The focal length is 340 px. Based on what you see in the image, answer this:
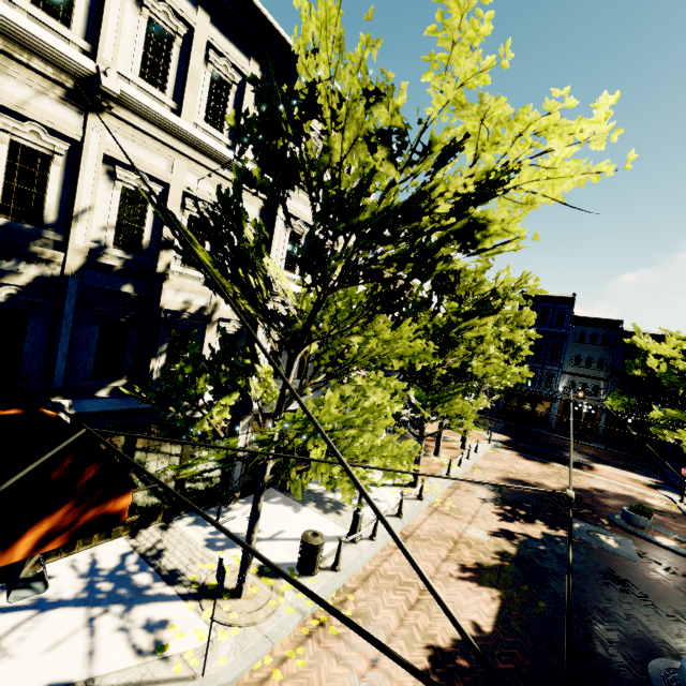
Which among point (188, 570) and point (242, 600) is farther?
point (188, 570)

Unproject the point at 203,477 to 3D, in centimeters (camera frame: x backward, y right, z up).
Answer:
(-1067, -435, -419)

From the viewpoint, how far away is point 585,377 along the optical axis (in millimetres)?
35625

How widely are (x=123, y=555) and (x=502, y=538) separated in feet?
38.9

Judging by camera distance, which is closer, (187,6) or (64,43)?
(64,43)

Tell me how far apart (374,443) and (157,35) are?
10.3 meters

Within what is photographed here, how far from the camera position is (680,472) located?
89.6 ft

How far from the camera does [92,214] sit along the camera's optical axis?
713cm

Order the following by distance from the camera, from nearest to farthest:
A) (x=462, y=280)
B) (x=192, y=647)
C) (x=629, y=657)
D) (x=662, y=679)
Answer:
(x=192, y=647) < (x=662, y=679) < (x=629, y=657) < (x=462, y=280)

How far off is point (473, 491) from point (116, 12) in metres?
19.7

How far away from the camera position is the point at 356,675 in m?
6.43

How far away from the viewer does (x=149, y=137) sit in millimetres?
7773

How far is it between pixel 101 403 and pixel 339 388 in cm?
535

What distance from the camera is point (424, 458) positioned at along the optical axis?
63.6ft

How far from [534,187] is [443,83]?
216 centimetres

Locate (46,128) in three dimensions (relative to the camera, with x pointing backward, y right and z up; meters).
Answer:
(-6.48, -5.60, 4.06)

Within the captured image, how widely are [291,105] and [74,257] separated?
526 centimetres

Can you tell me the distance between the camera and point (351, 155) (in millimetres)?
5852

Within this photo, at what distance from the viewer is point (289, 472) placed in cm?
582

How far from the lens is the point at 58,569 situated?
747cm

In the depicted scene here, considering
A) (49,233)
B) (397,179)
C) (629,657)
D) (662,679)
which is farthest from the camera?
(629,657)

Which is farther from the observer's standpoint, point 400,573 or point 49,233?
point 400,573

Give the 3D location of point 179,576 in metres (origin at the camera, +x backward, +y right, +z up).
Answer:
(-7.87, -3.75, -5.35)
